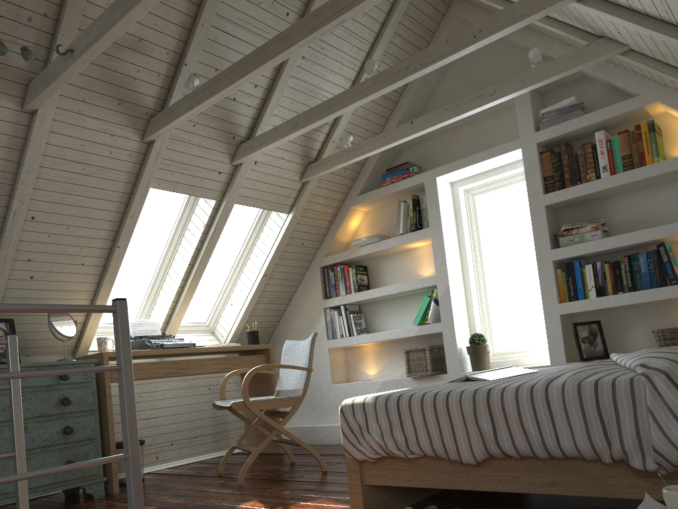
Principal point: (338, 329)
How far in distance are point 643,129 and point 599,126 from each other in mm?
261

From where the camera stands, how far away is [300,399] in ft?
10.7

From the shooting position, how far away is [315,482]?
2.98 meters

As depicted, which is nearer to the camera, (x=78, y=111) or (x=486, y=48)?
(x=78, y=111)

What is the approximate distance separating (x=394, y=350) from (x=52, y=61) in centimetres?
286

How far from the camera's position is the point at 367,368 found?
4.59 m

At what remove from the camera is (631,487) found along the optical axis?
4.93 feet

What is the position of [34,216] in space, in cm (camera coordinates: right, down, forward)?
(-157, -59, 300)

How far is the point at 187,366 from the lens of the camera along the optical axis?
3.80m

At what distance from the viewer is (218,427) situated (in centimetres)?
453

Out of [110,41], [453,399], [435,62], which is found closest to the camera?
[453,399]

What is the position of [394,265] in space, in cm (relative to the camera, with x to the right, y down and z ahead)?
(42, -49, 441)

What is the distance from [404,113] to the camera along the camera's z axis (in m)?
4.11

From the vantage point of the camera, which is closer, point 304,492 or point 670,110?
point 304,492

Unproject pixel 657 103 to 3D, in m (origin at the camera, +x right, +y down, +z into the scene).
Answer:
(1.69, -1.20, 3.08)

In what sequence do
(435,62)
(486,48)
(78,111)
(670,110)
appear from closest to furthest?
(435,62) → (78,111) → (670,110) → (486,48)

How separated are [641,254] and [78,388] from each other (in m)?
3.18

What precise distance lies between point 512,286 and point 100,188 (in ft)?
8.67

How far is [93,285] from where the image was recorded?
3.50 meters

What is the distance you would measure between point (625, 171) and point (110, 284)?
3.02 m

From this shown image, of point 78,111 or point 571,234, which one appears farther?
point 571,234

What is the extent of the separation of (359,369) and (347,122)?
6.11 ft

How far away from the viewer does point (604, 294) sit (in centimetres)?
328
